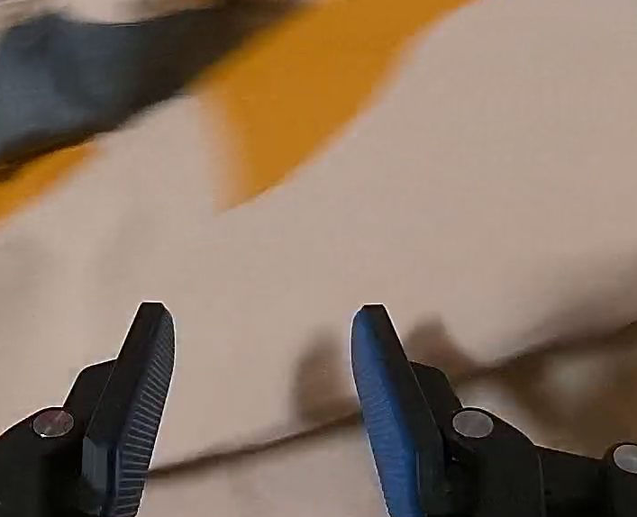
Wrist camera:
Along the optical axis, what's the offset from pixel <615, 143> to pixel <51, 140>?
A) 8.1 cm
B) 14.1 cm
B

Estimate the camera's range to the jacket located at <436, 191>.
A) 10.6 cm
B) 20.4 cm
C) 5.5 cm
B

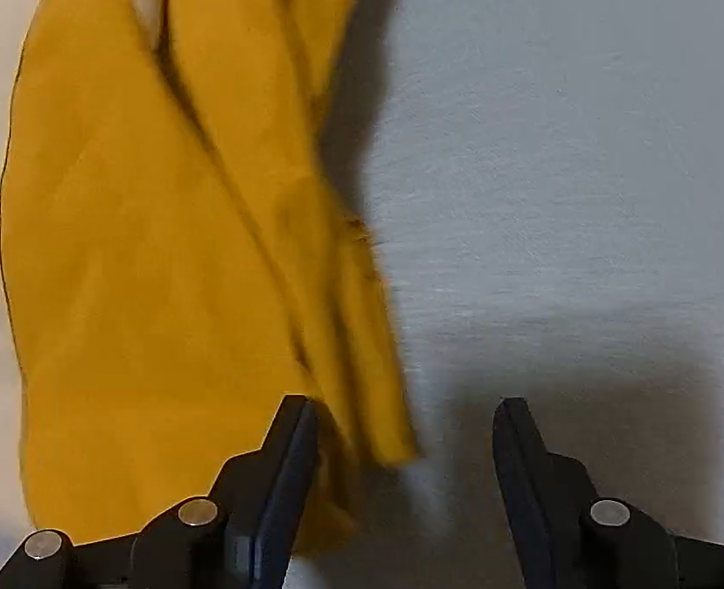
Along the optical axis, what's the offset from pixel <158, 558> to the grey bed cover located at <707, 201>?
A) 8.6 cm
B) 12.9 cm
A

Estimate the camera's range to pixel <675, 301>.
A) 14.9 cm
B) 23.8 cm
A

